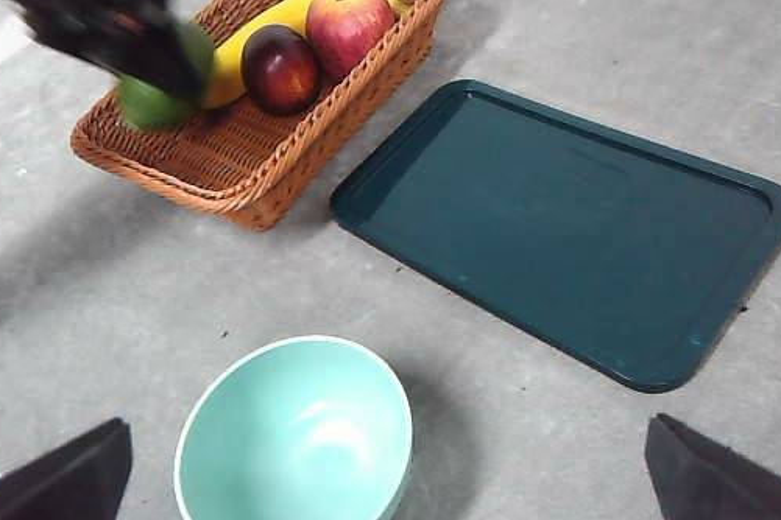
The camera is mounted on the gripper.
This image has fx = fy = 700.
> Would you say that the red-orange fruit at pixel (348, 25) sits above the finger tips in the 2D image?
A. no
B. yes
B
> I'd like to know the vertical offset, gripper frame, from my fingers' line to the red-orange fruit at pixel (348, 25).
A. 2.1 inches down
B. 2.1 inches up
B
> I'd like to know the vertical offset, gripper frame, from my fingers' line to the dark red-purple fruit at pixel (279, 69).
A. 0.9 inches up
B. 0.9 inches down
A
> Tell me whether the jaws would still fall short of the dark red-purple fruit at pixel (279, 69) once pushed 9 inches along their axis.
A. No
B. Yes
B
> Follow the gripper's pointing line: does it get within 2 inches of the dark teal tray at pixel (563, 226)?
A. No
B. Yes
A
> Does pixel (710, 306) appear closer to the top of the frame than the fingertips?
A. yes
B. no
A
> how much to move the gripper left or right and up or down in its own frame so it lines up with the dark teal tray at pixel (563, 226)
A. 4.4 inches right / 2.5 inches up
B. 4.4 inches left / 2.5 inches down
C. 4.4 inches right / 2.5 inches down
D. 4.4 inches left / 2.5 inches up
C
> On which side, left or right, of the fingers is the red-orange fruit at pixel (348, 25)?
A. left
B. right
A
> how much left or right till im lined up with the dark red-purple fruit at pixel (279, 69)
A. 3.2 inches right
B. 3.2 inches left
B
